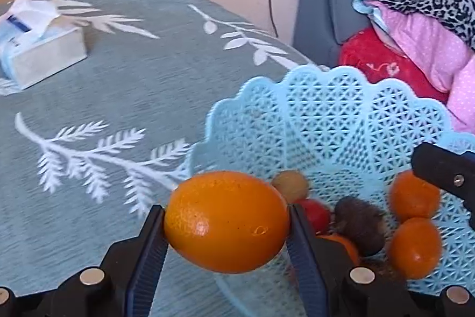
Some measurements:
If you ran np.fliplr on the photo, which side would the small red fruit at (318, 213) appear on, right or left?
a. right
b. left

b.

Cropping steadily from the right border, which object starts losing pixels first: the small red fruit at (318, 213) or the small smooth orange citrus fruit at (225, 220)?
a. the small smooth orange citrus fruit
b. the small red fruit

b.

For someone looking through this camera's viewfinder, is the tissue box at (28, 60) on their left or right?
a. right
b. left

b.

If this photo were printed as a transparency, would the basket at (351, 133) appear on the left or right when viewed face-up?
a. left
b. right

b.

If the camera's far clipping plane were pulled steadily inward, which of the small red fruit at (318, 213) or the small smooth orange citrus fruit at (225, 220) would get clipped first?
a. the small red fruit
b. the small smooth orange citrus fruit

a.

